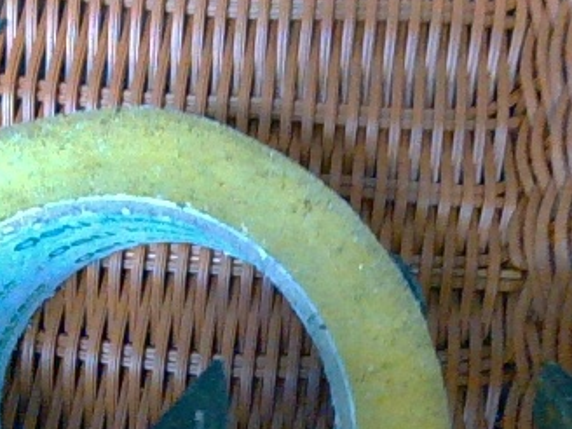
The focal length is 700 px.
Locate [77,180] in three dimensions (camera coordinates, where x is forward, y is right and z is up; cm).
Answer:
(11.2, -3.3, 0.5)

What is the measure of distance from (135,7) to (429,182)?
0.08m

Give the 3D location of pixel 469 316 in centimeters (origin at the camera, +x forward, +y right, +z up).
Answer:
(15.6, 4.2, -2.3)

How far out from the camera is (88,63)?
0.17 metres

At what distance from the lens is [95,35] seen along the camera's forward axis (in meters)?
0.17

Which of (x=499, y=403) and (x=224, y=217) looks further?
(x=499, y=403)

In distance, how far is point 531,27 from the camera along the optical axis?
6.49 inches

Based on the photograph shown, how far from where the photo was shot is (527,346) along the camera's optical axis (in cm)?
15.1

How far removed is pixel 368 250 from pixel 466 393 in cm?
6.4

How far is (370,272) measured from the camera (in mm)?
106

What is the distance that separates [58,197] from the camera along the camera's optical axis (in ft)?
0.37

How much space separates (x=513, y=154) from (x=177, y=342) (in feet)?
0.30

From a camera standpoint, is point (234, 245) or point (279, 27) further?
point (279, 27)

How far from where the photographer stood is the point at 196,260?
16.2cm

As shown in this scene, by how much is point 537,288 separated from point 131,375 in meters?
0.09

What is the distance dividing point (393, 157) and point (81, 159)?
0.08 metres

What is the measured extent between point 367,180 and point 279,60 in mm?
36

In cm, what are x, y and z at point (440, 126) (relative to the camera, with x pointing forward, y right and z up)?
(16.2, 3.6, 2.1)

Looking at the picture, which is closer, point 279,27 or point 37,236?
point 37,236

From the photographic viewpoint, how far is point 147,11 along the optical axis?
0.563 ft

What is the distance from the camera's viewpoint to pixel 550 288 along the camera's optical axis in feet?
0.48
